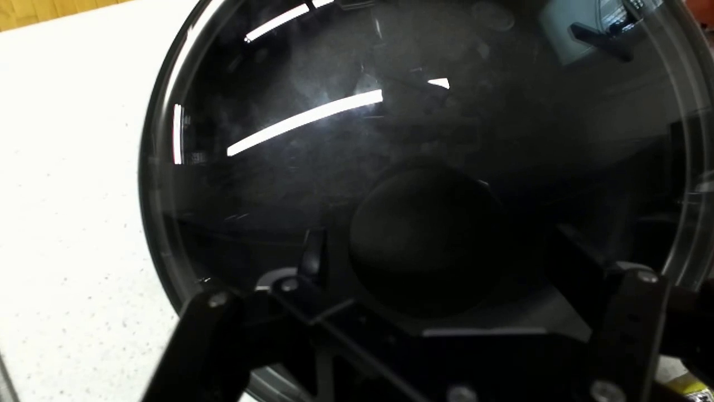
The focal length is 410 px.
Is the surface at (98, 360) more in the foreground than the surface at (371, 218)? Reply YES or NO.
NO
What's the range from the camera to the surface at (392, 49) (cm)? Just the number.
24.2
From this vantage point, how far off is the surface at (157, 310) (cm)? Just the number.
29.3
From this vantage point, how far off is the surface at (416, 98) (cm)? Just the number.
24.9
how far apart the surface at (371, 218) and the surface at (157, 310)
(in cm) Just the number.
22.3
